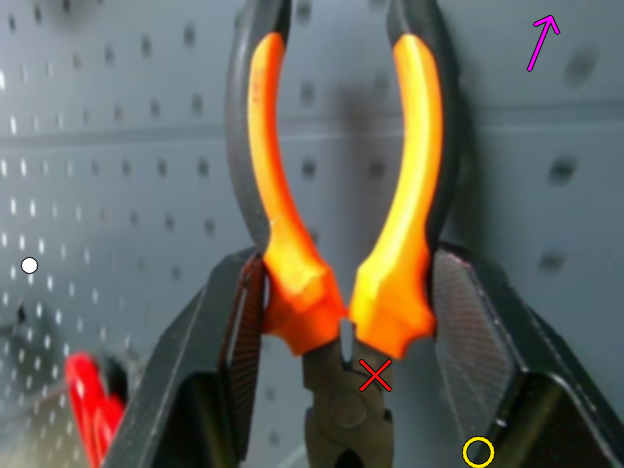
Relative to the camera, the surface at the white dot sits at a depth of 23 cm.
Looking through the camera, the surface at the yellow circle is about 7 cm away.
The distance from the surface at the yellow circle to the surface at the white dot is 26 cm.
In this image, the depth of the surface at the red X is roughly 8 cm.
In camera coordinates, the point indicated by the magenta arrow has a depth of 9 cm.
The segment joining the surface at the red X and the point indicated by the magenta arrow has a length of 9 cm.
